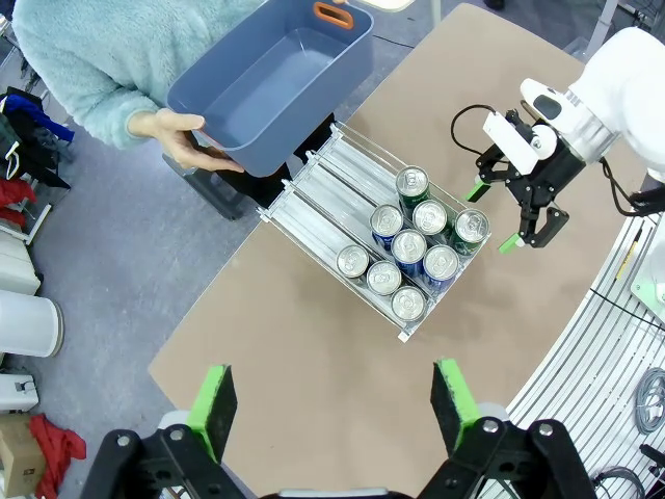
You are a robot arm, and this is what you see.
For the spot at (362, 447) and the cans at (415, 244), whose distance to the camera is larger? the spot at (362, 447)
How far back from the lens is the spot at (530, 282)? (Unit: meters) 0.611 m
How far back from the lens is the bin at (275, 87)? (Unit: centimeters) 57.5 cm
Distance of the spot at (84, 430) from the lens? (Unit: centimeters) 173.2 cm
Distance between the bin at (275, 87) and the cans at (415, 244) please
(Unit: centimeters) 34.1 cm
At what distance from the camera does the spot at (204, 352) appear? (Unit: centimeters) 72.6 cm
